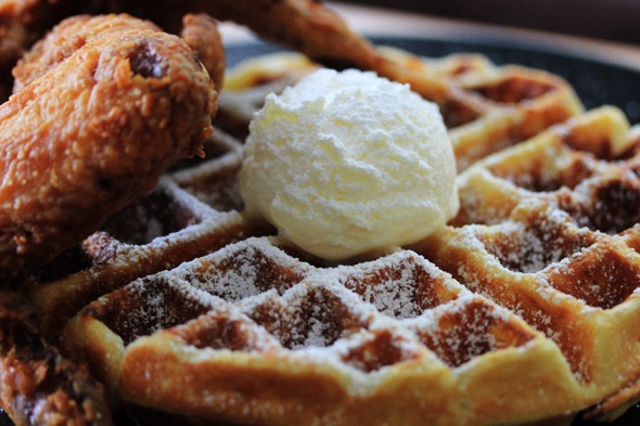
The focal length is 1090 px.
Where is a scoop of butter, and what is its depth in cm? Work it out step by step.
Location: (348, 165)
Edges: (246, 154), (455, 178)
Apparent span = √((455 − 246)² + (178 − 154)²) = 210 px
True span ≈ 4.9 cm
Depth = focal length × true span ÷ apparent span = 1090 × 4.9 ÷ 210 = 25.4 cm
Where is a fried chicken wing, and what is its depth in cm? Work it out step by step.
Location: (71, 42)
Edges: (12, 71), (149, 21)
Apparent span = √((149 − 12)² + (71 − 21)²) = 146 px
True span ≈ 3.5 cm
Depth = focal length × true span ÷ apparent span = 1090 × 3.5 ÷ 146 = 26.1 cm
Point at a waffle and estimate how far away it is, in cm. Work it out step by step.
Location: (464, 112)
Edges: (230, 76), (581, 108)
Apparent span = √((581 − 230)² + (108 − 76)²) = 352 px
True span ≈ 11.2 cm
Depth = focal length × true span ÷ apparent span = 1090 × 11.2 ÷ 352 = 34.7 cm
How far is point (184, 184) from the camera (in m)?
0.287
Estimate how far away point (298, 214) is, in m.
0.252
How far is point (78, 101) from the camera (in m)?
0.221
